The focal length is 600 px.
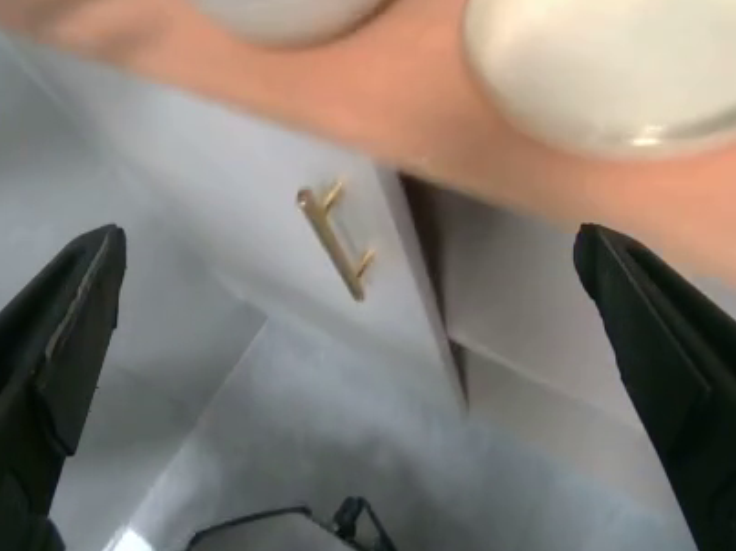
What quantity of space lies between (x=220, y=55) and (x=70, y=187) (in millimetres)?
337

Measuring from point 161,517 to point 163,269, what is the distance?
1.654 ft

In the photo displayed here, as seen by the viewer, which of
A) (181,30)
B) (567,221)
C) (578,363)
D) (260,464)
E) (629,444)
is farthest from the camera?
(260,464)

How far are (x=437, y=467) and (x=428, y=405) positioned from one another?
0.100 meters

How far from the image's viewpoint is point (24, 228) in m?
0.577

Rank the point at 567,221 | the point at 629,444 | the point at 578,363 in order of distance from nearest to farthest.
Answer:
1. the point at 567,221
2. the point at 578,363
3. the point at 629,444

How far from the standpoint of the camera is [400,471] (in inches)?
38.59

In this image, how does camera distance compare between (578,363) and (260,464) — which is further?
(260,464)

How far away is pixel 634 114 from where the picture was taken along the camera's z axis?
0.895 feet

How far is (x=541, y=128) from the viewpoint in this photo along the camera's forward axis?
270 mm

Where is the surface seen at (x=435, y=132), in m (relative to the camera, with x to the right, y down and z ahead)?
(0.032, -0.069, 0.288)

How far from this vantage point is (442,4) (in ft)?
1.106

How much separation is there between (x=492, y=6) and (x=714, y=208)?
0.139 m

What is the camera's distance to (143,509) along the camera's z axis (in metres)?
1.067

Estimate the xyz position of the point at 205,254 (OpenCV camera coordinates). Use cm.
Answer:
(-24.1, -3.2, 86.1)

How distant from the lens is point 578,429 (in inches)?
31.07

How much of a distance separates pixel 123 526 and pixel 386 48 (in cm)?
104.4

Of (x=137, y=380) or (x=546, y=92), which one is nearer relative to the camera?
(x=546, y=92)

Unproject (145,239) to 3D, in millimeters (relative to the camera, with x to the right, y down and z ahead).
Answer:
(-297, -48, 767)

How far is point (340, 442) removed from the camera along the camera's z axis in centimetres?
102.1

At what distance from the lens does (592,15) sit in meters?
0.296

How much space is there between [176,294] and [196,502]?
1.332 feet
